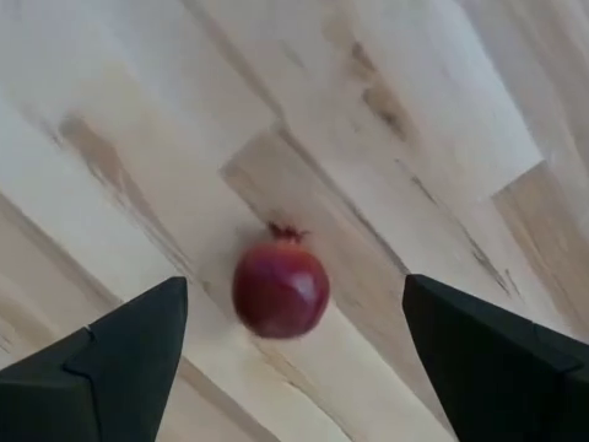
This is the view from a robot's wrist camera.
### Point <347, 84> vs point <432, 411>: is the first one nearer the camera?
Yes

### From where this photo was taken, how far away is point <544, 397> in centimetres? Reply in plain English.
That's 6.4 centimetres.

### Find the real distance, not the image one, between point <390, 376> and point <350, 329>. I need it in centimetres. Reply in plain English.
I'd say 4.6 centimetres.

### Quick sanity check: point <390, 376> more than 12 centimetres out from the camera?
Yes

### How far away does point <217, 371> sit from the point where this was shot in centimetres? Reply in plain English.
Depth: 23.6 centimetres.

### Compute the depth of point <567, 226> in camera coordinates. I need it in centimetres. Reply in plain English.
The depth is 22.9 centimetres.

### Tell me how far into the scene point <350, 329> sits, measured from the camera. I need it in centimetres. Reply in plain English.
The depth is 23.6 centimetres.

